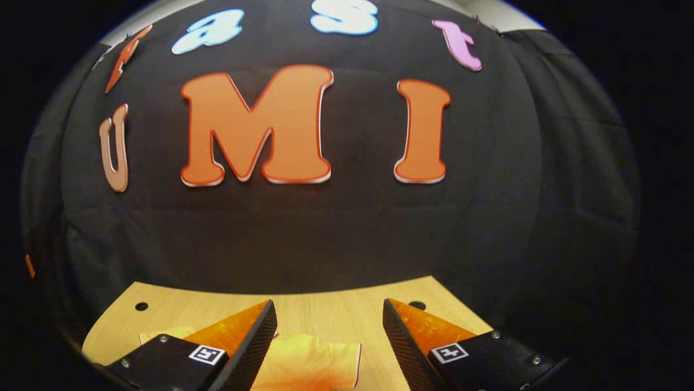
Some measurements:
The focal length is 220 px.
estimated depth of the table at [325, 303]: 502 millimetres.
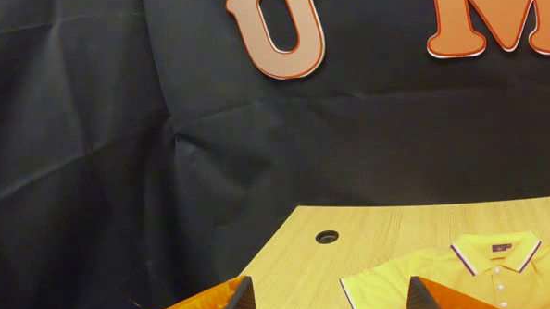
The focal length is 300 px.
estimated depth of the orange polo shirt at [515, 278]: 349 millimetres.
